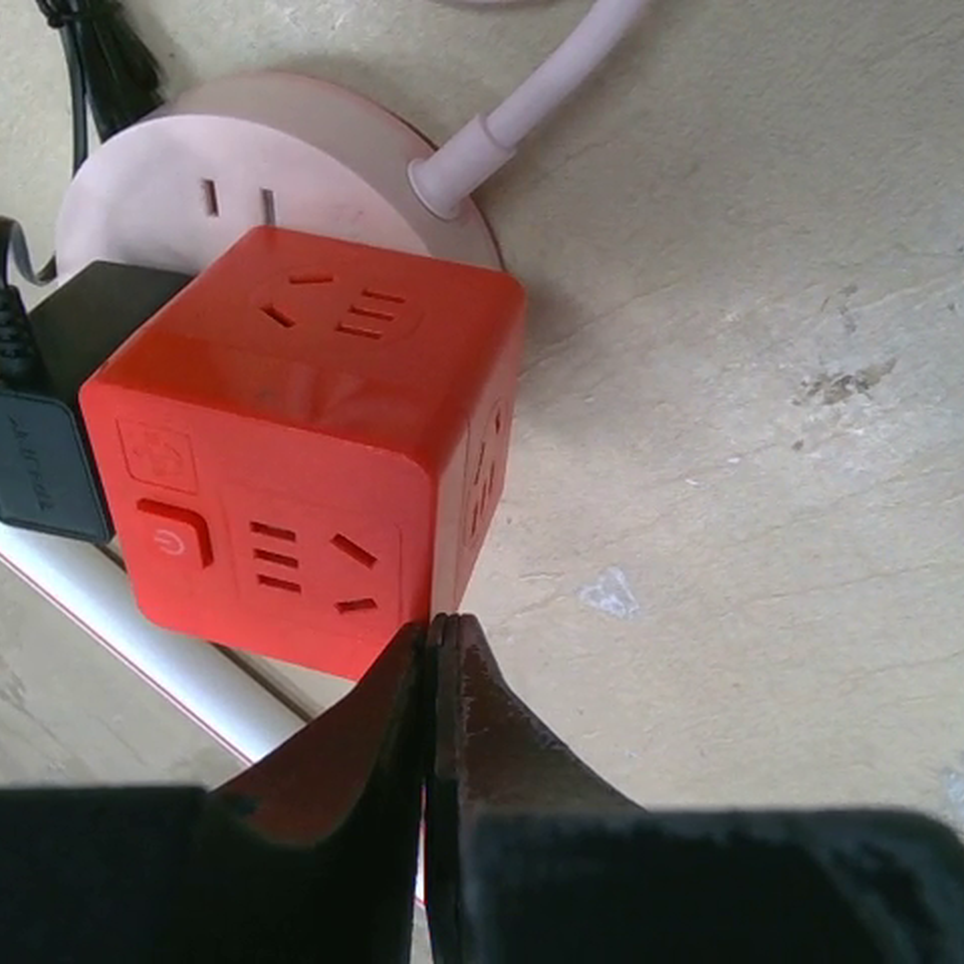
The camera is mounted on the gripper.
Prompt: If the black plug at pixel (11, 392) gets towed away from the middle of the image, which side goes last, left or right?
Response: right

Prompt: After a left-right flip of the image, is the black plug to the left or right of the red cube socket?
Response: right

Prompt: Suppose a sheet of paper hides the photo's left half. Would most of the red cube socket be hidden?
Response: yes

